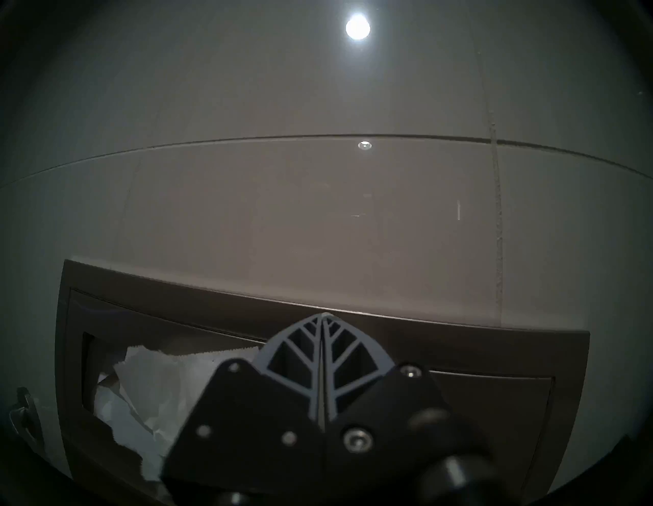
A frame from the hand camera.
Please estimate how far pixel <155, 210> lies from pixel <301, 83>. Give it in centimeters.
16.2
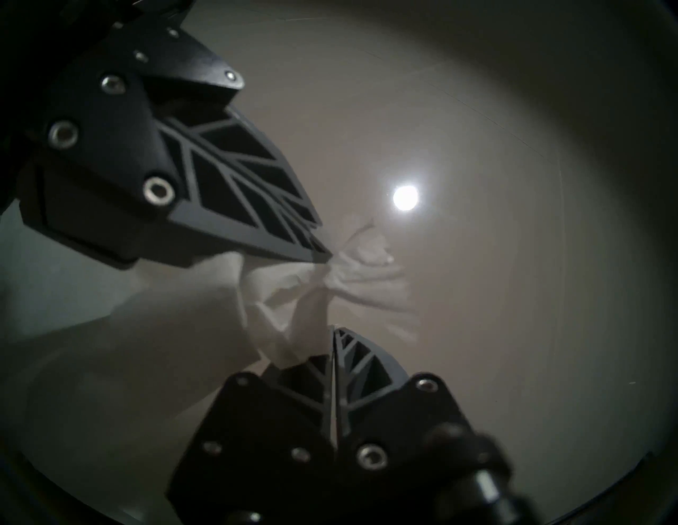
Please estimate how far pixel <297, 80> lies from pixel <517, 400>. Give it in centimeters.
38.9
